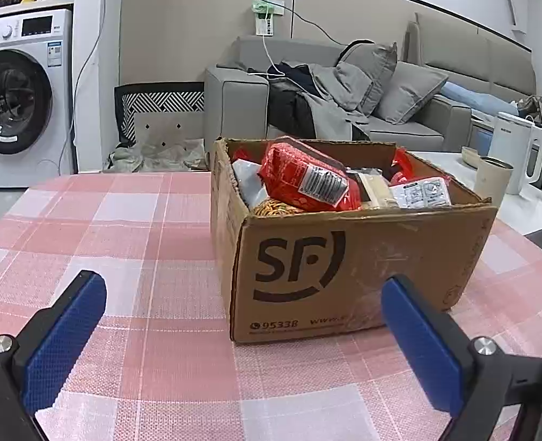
Query: Locate the washing machine and estimate the distance from the camera (centimetres).
Result: (16,99), 147 cm
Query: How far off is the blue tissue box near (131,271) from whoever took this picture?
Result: I don't see any blue tissue box in this image.
Query: Who's closer to the camera, pixel (403,395) or the sofa near (402,134)?
Result: Pixel (403,395) sits closer.
Query: For the red packet near (306,177) and pixel (115,67), whose distance to the camera is larger?
Result: Pixel (115,67).
Query: Guess how far pixel (318,78) is from the lens.
Result: I'd estimate 197 cm.
